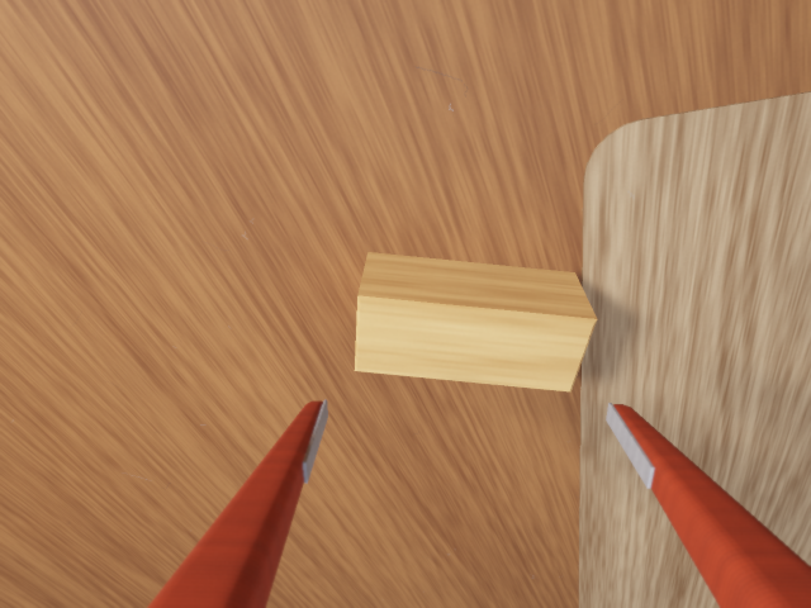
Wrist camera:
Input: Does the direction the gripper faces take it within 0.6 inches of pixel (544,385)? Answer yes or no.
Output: No.
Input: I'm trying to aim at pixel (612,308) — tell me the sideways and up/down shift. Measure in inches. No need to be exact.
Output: 2 inches right and 0 inches up, then it's aligned.
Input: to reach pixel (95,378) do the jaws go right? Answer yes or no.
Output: No.
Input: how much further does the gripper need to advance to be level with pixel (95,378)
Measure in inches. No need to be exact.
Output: Pixel (95,378) is 3 inches ahead.
